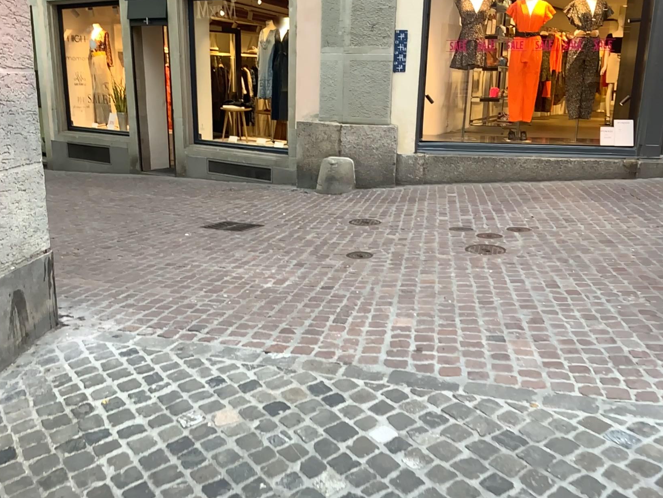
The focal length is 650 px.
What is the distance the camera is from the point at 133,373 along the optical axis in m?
2.86

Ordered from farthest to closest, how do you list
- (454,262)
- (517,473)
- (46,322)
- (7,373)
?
(454,262) → (46,322) → (7,373) → (517,473)

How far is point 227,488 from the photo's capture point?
2.12m

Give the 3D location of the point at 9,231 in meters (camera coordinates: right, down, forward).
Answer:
(-1.47, -0.08, 2.93)

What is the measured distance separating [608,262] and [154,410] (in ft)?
10.6

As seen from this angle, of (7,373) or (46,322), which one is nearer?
(7,373)

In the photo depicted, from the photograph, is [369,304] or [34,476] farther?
[369,304]

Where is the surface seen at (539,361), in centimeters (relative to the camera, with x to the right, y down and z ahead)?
(92, 50, 289)

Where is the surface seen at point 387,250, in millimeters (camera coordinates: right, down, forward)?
(429, 5, 4945)

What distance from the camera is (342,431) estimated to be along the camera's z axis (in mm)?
2399

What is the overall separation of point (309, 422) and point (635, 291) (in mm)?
2314

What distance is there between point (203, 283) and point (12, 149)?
5.10 feet

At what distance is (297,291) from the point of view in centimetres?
396

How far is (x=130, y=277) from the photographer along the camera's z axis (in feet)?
14.2

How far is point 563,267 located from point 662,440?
2156 millimetres

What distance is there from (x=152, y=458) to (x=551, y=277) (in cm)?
280

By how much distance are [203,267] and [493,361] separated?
2.32m

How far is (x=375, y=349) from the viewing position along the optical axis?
10.1 ft

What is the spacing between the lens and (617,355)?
9.62 feet

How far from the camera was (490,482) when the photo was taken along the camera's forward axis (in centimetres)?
208

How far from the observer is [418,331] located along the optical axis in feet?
10.8

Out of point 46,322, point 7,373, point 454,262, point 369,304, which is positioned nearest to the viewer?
point 7,373

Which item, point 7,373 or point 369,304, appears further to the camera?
point 369,304
